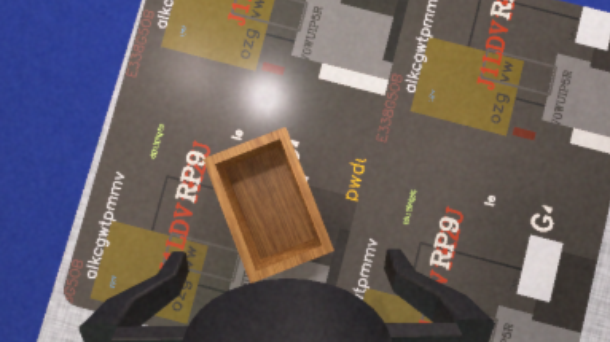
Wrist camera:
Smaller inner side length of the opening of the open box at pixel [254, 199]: 0.051 meters
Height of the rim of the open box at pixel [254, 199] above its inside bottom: 0.042 meters
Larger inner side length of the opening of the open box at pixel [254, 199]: 0.082 meters
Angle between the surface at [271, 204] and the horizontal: 0°
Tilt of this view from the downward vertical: 5°
